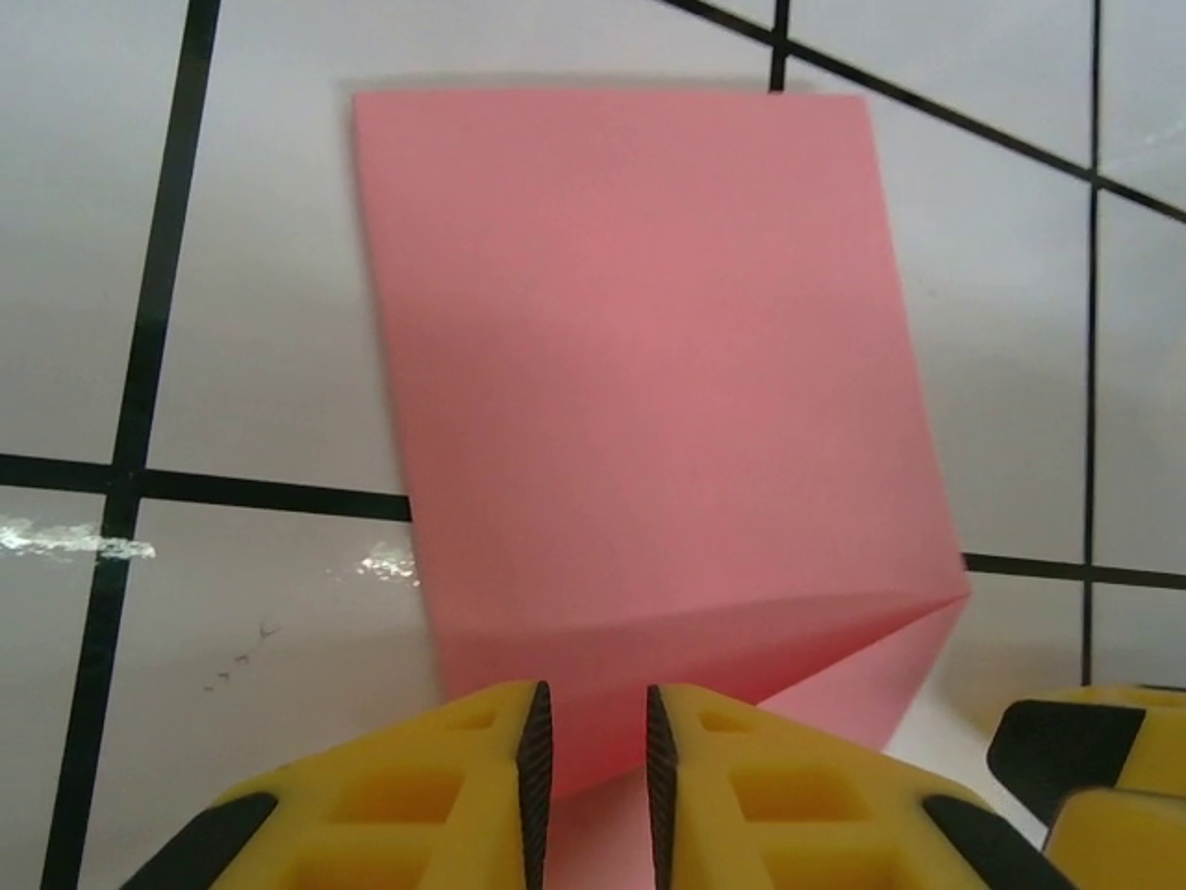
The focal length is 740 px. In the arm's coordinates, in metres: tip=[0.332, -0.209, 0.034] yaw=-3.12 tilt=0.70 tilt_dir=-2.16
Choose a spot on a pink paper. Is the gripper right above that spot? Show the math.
Pink paper: pixel (673, 473)
Going straight down, the gripper lands at: (528, 677)
Error right in the image: about 0.027 m
Error up in the image: about 0.033 m
Image right, in the arm's axes = (cos(yaw), sin(yaw)) = (cos(-3.12), sin(-3.12)) = (-1.000, -0.022)
Image up, in the arm's axes = (-sin(yaw), cos(yaw)) = (0.022, -1.000)
Move = error right * image right + error up * image up = 0.027 * (-1.000, -0.022) + 0.033 * (0.022, -1.000) = (-0.026, -0.034) m
Target = tip + move = (0.332, -0.209) + (-0.026, -0.034) = (0.306, -0.243) m
Length of the move = sqrt((-0.026)^2 + (-0.034)^2) = 0.043 m
Lined up (within 0.02 m)? 0.043 >= 0.02, so no
